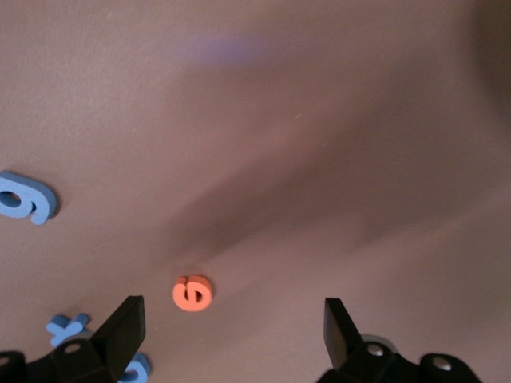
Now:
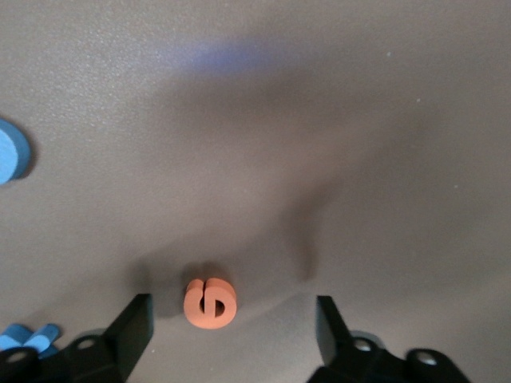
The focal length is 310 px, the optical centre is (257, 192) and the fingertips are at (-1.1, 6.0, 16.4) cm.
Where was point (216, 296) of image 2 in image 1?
[195, 288]
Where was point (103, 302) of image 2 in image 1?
[116, 297]
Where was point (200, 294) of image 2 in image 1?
[183, 288]
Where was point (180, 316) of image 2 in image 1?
[172, 302]
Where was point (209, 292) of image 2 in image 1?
[190, 286]
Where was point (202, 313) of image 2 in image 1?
[186, 300]
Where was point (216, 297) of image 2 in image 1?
[195, 289]
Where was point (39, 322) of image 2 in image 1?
[73, 313]
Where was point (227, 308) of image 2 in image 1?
[204, 296]
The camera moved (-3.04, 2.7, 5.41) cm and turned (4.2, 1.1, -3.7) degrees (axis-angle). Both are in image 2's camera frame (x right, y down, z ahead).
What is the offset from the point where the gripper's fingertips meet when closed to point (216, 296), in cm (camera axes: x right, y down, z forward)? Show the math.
In image 1: (195, 288)
Lens distortion: small
Without the rotation = (195, 288) rotated by (-4.2, -1.1, 3.7) degrees = (180, 309)
Parallax in x = 180 - 216 = -36 px
Pixels from centre = 180 - 257 = -77 px
Depth = (focal length * move right - pixels from centre * move ahead) / parallax = (310 * (-3.04) - (-77) * 5.41) / (-36) = (-942.4 - (-416.57)) / (-36) = -525.83 / (-36) = 14.6 cm
Right of the camera = (x - centre x) * depth / focal length = (216 - 257) * 14.6 / 310 = -1.9 cm
Down from the camera = (y - centre y) * depth / focal length = (296 - 192) * 14.6 / 310 = 4.9 cm
From the fingertips = (right, down, depth) - fingertips = (-1.9, 4.9, 14.6) - (-1.1, 6.0, 16.4) = (-0.8, -1.1, -1.8) cm
If I closed now, would that point be between the fingertips? maybe
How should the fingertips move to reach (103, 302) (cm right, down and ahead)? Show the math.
In image 1: (116, 297)
Lens distortion: small, but the point shifts too little to triangulate reliably
Depth: about 15.2 cm
Right of the camera = (x - centre x) * depth / focal length = (103 - 257) * 15.2 / 310 = -7.6 cm
Down from the camera = (y - centre y) * depth / focal length = (302 - 192) * 15.2 / 310 = 5.4 cm
From the fingertips = (right, down, depth) - fingertips = (-7.6, 5.4, 15.2) - (-1.1, 6.0, 16.4) = (-6.5, -0.6, -1.2) cm
If I closed now, would that point be between the fingertips? no
